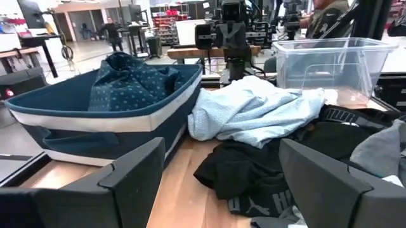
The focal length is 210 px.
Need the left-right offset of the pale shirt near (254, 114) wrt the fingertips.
9 cm right
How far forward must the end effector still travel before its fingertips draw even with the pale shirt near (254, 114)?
29 cm
